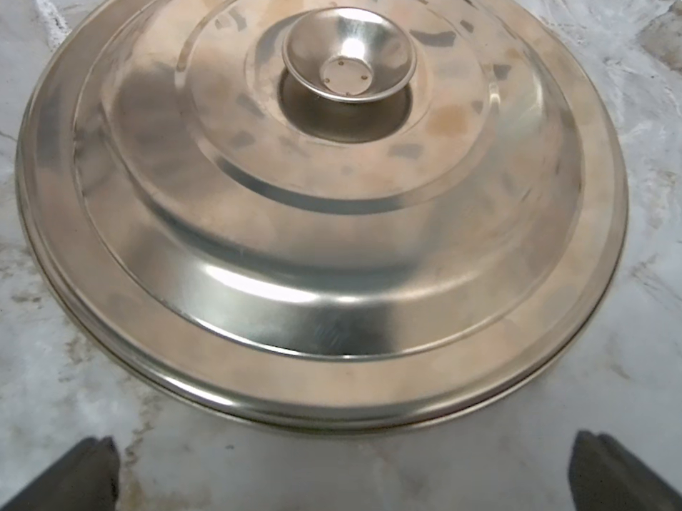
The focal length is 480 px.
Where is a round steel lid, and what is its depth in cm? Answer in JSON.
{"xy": [325, 184], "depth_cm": 18.4}
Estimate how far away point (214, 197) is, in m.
0.18
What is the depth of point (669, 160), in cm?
22.5
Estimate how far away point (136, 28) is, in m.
0.23
